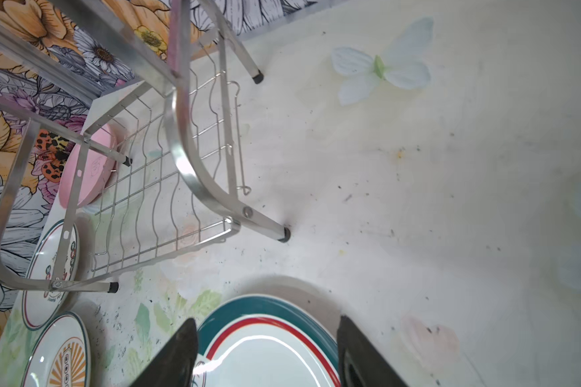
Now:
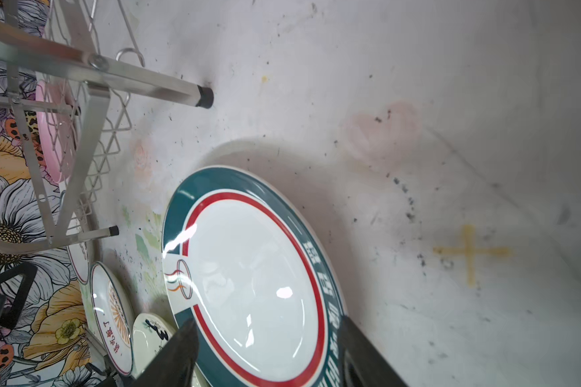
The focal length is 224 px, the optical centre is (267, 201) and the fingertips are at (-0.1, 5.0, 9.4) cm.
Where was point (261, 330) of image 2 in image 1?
out of view
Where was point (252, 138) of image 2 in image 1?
[318, 287]
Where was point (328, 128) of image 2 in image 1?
[388, 314]
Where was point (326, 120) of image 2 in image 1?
[387, 308]
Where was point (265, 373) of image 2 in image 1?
out of view
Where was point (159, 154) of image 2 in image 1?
[212, 248]
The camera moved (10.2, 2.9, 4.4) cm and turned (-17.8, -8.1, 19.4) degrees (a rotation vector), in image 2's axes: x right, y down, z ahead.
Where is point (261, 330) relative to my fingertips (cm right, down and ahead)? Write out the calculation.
Same point in image 1: out of view, so can't triangulate
Depth by eye ≈ 18.5 cm
Right of the camera ≈ -0.4 cm
Down from the camera ≈ 9.9 cm
From the fingertips = (right, down, depth) − fingertips = (-0.4, 9.9, 18.5) − (-0.1, 5.0, 9.4) = (-0.3, 4.9, 9.1) cm
Between the fingers? no
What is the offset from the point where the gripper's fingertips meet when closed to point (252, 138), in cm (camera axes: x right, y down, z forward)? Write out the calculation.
Same point in image 1: (318, 287)
Lens distortion: small
Corrected for the turn = (318, 287) rotated by (17.8, 8.1, -19.4) degrees = (363, 190)
Disparity in x = 363 − 252 = 111 px
Pixels from centre = 363 − 267 = 96 px
Depth = (focal length × move right − pixels from centre × move ahead) / disparity = (224 × 10.2 − 96 × 4.4) / 111 = (2284.8 − 422.4) / 111 = 1862.4 / 111 = 16.8 cm
Right of the camera ≈ -1.1 cm
Down from the camera ≈ -4.4 cm
From the fingertips = (right, down, depth) − fingertips = (-1.1, -4.4, 16.8) − (-0.1, 5.0, 9.4) = (-1.0, -9.4, 7.4) cm
Between the fingers? no
